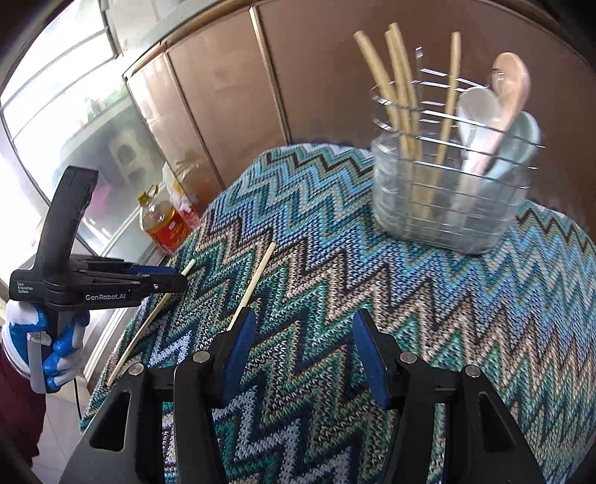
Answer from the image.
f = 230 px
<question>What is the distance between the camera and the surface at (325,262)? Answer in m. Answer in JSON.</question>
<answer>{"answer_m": 0.208}</answer>
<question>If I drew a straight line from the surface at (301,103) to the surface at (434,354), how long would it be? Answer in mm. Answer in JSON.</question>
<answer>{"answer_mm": 359}</answer>
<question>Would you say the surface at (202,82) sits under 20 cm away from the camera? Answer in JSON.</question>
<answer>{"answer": false}</answer>
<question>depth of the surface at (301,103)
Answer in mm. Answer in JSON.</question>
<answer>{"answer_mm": 299}</answer>
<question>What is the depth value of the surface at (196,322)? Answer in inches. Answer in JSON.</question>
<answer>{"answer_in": 7.7}</answer>
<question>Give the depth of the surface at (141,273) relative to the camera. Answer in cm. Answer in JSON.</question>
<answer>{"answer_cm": 18.8}</answer>
